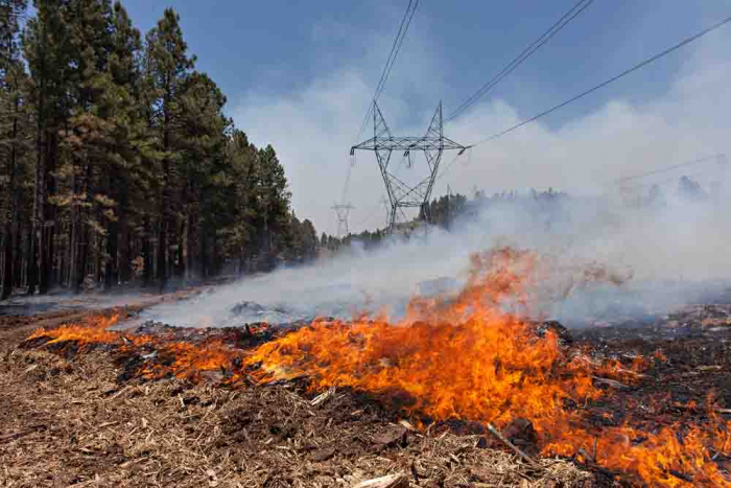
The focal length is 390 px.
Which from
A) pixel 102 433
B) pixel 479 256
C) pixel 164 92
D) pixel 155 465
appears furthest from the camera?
pixel 164 92

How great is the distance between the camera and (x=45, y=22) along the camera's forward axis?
20625 mm

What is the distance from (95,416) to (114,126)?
2169cm

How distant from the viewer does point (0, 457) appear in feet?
15.3

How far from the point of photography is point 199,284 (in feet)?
99.4

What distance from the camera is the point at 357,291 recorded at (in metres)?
16.2

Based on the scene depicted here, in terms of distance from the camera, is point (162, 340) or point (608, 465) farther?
point (162, 340)

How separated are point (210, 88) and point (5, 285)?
2216 centimetres

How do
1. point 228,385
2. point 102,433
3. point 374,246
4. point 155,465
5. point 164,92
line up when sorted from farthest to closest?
point 374,246, point 164,92, point 228,385, point 102,433, point 155,465

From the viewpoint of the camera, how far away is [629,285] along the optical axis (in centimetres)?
1416

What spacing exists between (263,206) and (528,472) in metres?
47.8

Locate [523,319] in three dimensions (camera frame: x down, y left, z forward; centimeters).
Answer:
(176, -370, 919)

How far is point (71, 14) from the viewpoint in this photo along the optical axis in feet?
75.9

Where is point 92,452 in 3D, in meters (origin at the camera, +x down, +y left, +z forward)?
(2.52, 3.29, 4.73)

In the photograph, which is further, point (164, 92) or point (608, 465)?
point (164, 92)

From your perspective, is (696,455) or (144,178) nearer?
(696,455)

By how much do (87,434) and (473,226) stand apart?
23652mm

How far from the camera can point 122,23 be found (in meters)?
26.8

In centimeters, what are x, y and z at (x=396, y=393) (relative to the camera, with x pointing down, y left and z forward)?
(206, -42, 541)

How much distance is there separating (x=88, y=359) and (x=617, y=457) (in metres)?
9.47

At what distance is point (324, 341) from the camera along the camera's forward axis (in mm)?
7383

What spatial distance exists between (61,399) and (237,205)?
35173 mm

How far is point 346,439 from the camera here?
462 centimetres
